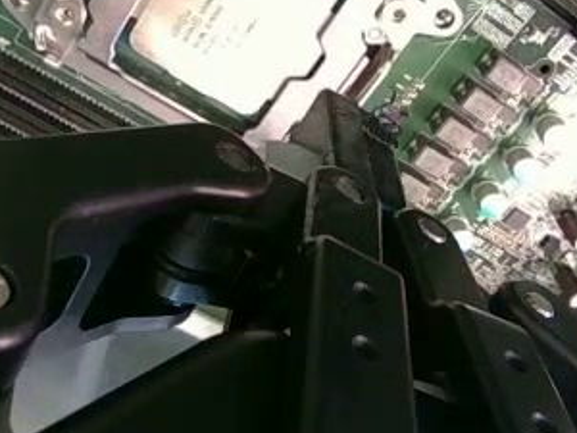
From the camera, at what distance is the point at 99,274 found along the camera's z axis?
9.7cm

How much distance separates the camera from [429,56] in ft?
0.661

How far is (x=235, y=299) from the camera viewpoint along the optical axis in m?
0.112

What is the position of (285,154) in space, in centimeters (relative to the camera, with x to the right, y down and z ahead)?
(-0.1, -1.1, 13.9)

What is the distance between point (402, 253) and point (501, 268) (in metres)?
0.132

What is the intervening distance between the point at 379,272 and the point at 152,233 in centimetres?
3.1

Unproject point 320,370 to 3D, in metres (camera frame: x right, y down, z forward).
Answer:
(0.003, 0.015, 0.077)

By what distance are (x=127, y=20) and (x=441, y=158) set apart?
9.2 centimetres

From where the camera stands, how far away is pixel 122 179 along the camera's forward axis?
95 millimetres

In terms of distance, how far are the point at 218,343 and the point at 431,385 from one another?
0.028 m

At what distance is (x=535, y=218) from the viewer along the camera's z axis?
0.755 ft

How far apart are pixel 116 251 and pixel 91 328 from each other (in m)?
0.012

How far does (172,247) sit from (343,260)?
24mm

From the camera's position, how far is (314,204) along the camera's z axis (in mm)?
115

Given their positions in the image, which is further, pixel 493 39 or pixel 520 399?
pixel 493 39

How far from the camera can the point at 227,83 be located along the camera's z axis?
0.643 feet

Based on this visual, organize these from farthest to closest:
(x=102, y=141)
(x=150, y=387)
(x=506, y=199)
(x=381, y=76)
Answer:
1. (x=506, y=199)
2. (x=381, y=76)
3. (x=102, y=141)
4. (x=150, y=387)

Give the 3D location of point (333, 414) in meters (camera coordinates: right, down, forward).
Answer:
(0.004, 0.019, 0.072)

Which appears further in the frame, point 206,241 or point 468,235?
point 468,235

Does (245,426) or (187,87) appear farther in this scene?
(187,87)

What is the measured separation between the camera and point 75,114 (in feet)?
0.683

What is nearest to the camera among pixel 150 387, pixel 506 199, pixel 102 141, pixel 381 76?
pixel 150 387

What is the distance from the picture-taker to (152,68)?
0.198 metres
